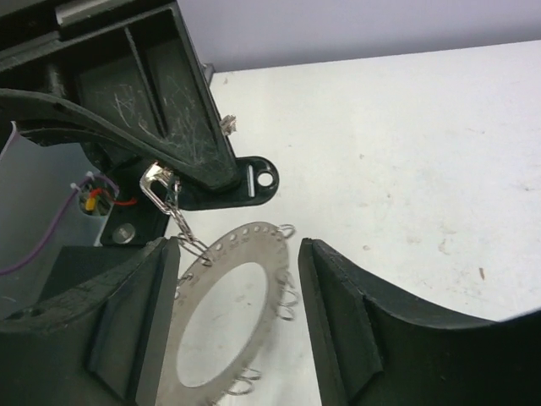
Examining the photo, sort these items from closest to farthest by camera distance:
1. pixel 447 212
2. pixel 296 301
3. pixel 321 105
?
1. pixel 296 301
2. pixel 447 212
3. pixel 321 105

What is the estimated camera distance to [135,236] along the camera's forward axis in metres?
0.445

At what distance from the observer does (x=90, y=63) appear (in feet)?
0.516

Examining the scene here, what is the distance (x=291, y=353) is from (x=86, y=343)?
0.308 m

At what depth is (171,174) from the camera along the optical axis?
0.517 ft

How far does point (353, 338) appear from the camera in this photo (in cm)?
8.4

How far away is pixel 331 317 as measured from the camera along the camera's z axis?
103 millimetres

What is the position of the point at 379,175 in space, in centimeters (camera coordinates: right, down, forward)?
(13.4, -3.4, 46.2)

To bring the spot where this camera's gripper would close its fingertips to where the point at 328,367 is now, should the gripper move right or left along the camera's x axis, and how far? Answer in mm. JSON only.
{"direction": "right", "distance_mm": 30}

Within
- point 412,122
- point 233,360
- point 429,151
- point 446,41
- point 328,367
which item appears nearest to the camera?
point 328,367

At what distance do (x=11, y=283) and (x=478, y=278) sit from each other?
1.733ft

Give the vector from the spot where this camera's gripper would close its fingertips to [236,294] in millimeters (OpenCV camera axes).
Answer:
(-23, 79, 240)

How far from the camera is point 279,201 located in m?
0.458

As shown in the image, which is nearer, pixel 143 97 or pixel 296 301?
pixel 143 97

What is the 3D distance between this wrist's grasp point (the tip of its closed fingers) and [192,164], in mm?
39

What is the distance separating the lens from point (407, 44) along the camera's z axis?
611 millimetres

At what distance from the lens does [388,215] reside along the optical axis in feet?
1.395

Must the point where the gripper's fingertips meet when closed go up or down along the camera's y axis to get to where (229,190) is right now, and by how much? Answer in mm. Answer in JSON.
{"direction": "up", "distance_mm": 23}

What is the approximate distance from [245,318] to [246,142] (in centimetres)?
26.1

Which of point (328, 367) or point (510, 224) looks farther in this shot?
point (510, 224)

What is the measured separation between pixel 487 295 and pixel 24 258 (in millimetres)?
510

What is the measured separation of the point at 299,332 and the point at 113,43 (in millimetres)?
296

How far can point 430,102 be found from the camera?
52.8cm

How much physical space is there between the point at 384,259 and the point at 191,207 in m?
0.287

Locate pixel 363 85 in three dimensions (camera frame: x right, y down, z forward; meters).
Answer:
(0.142, -0.182, 0.576)

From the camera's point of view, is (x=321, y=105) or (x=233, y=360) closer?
(x=233, y=360)

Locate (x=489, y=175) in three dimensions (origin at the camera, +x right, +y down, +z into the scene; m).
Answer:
(0.252, -0.032, 0.439)
